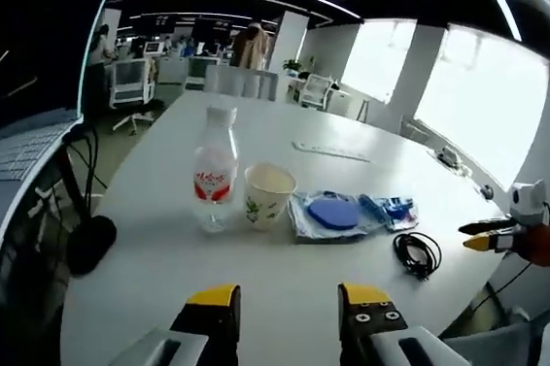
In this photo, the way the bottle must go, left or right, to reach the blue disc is right.
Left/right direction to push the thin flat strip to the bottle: left.
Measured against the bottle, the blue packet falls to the right in the image.
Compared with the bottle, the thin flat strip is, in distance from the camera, farther.
